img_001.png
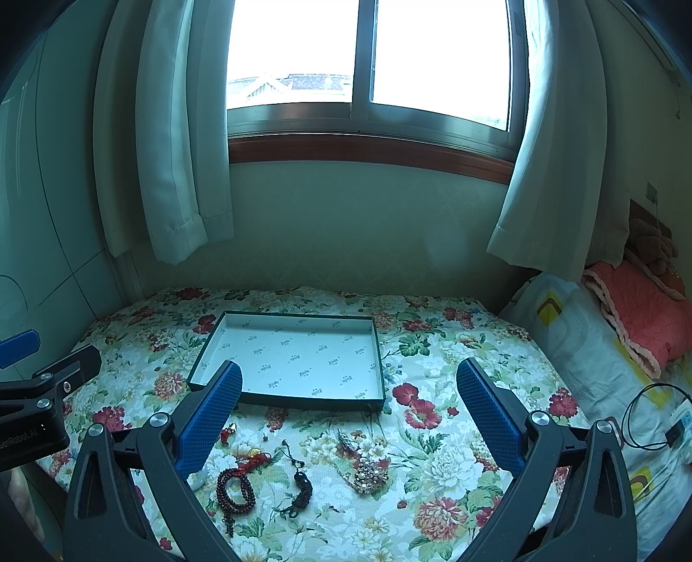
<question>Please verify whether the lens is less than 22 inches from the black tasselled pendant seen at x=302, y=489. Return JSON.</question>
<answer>{"estimate": true}</answer>
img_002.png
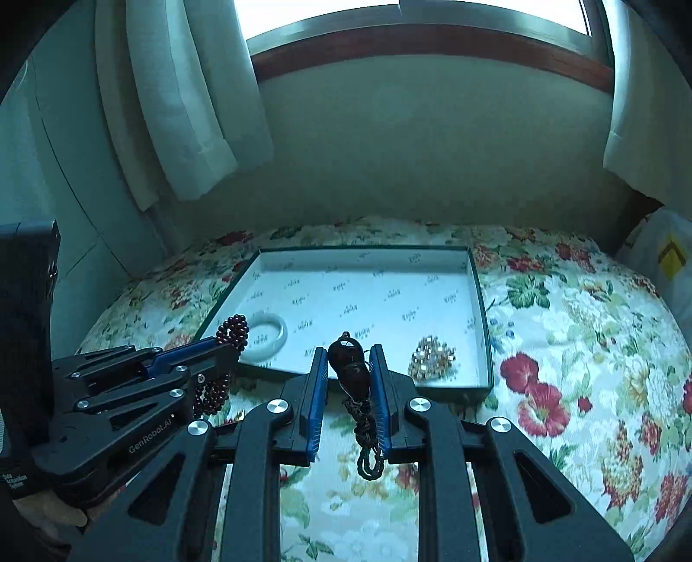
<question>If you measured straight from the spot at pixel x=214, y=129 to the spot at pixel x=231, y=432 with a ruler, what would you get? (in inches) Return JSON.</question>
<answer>{"estimate_in": 19.9}</answer>
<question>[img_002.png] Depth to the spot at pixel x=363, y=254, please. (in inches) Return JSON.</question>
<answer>{"estimate_in": 15.1}</answer>
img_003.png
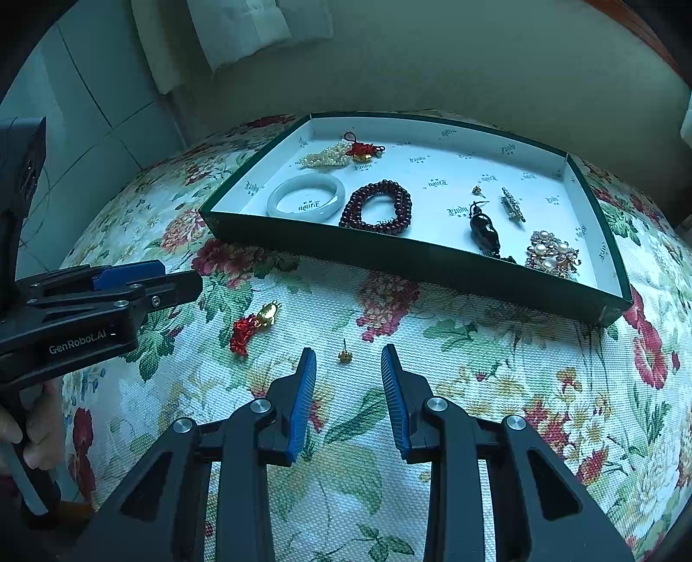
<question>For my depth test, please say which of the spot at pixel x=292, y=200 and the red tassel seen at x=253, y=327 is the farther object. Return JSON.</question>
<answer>{"estimate": "spot at pixel x=292, y=200"}</answer>
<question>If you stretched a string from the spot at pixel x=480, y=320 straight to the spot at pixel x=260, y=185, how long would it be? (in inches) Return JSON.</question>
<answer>{"estimate_in": 9.3}</answer>
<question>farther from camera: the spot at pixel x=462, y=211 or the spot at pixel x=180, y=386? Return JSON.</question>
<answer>{"estimate": "spot at pixel x=462, y=211"}</answer>
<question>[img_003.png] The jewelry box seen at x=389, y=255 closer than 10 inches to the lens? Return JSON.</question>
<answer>{"estimate": true}</answer>
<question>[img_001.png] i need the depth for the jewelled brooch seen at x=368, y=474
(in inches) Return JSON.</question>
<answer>{"estimate_in": 11.7}</answer>
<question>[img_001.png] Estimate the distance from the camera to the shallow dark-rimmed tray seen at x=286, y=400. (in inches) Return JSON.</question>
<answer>{"estimate_in": 14.8}</answer>
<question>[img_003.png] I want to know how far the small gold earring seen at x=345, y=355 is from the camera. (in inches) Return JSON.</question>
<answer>{"estimate_in": 5.5}</answer>
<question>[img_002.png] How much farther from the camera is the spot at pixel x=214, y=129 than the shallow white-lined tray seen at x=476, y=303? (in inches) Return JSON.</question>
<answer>{"estimate_in": 3.8}</answer>
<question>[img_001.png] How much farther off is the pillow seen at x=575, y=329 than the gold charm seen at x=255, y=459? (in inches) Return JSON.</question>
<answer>{"estimate_in": 7.5}</answer>
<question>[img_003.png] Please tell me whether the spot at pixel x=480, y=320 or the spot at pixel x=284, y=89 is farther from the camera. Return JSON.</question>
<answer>{"estimate": "spot at pixel x=284, y=89"}</answer>
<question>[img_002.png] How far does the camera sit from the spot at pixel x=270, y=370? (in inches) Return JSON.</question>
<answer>{"estimate_in": 9.4}</answer>
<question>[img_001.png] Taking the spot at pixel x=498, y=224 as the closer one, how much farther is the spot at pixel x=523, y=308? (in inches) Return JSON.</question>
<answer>{"estimate_in": 4.7}</answer>
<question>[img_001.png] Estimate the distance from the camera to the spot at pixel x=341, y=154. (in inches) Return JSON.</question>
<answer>{"estimate_in": 23.7}</answer>
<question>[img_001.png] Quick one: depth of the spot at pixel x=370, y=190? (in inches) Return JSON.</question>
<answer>{"estimate_in": 25.8}</answer>
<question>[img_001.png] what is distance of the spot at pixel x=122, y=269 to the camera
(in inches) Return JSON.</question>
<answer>{"estimate_in": 26.9}</answer>
